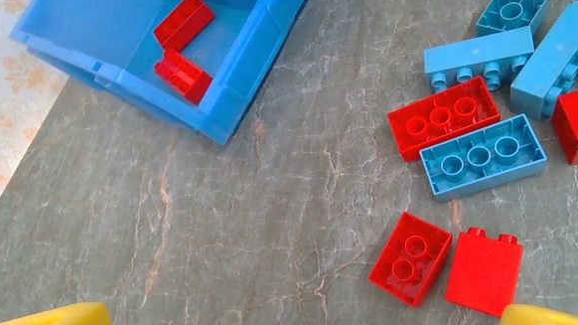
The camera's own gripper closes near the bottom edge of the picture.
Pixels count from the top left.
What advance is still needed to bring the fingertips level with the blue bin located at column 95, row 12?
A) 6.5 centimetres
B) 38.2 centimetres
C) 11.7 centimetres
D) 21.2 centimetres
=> B) 38.2 centimetres
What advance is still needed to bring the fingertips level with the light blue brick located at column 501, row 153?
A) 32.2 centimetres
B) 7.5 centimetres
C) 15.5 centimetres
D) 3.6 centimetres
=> C) 15.5 centimetres
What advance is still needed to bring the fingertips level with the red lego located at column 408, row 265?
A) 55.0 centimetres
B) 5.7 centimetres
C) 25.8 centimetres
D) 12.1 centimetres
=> D) 12.1 centimetres
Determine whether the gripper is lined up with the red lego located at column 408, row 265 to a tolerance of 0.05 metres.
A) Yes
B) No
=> B) No
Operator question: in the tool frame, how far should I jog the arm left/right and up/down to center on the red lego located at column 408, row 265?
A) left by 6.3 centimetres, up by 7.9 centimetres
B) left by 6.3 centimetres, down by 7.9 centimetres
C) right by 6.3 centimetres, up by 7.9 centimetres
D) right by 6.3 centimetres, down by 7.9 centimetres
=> D) right by 6.3 centimetres, down by 7.9 centimetres
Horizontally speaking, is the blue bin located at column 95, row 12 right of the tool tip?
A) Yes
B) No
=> B) No
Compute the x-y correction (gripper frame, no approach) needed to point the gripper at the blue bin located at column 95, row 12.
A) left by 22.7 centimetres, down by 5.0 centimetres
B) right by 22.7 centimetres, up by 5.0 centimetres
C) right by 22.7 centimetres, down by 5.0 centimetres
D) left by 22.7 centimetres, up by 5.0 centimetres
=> D) left by 22.7 centimetres, up by 5.0 centimetres
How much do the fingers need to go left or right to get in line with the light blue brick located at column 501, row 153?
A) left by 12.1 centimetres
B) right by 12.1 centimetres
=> B) right by 12.1 centimetres
